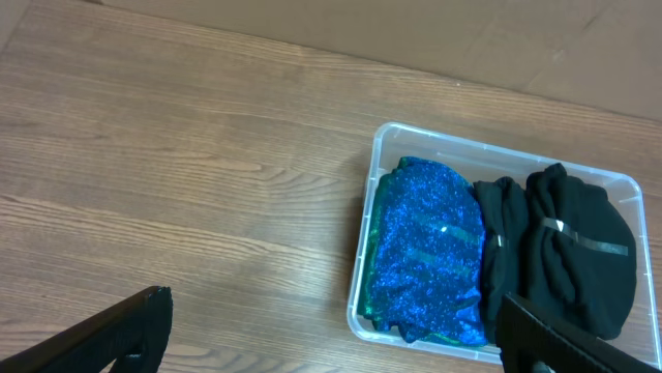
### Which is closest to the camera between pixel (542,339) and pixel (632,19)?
pixel (542,339)

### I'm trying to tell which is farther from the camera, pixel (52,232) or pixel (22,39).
pixel (22,39)

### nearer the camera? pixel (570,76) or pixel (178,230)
pixel (178,230)

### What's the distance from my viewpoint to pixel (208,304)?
approx. 49cm

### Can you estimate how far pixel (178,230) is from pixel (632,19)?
approx. 76cm

